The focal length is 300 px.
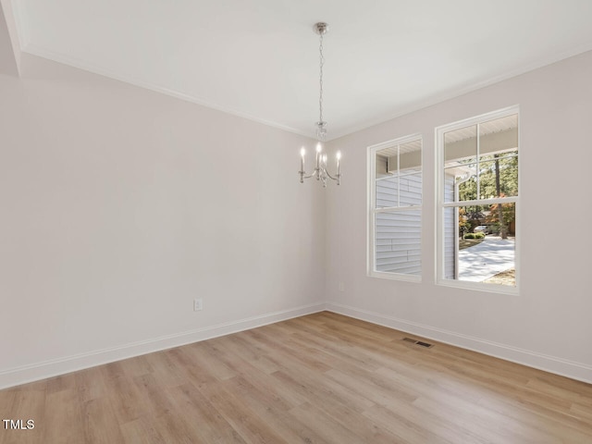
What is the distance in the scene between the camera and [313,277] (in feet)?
15.6

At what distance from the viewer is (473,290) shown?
323 centimetres

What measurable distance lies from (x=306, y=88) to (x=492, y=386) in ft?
10.8

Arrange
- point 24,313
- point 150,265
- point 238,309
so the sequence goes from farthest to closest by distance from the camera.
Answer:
point 238,309 → point 150,265 → point 24,313

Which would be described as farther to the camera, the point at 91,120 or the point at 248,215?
the point at 248,215

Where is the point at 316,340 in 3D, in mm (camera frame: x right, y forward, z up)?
(241, 3475, -1375)

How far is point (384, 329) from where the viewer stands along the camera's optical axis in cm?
385

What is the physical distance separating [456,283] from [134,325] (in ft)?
11.5

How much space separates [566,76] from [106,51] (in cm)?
408

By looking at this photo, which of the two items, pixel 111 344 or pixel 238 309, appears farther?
pixel 238 309

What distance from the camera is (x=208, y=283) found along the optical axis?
360cm

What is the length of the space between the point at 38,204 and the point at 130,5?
1.82 m

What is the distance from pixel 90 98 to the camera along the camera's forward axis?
2.87 metres

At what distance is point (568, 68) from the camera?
266 cm

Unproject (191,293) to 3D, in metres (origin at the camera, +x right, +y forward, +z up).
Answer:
(-1.21, 3.46, -0.82)

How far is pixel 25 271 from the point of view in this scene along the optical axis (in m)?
2.54

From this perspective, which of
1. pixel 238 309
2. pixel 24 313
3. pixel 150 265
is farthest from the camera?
pixel 238 309

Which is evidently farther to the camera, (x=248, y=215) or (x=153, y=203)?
(x=248, y=215)

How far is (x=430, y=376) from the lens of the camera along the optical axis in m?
2.62

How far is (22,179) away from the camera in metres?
2.55

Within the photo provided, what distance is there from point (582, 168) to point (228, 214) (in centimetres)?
354

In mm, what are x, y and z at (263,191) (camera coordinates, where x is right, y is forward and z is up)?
(-455, 4160, 416)

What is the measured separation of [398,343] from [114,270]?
3097 millimetres
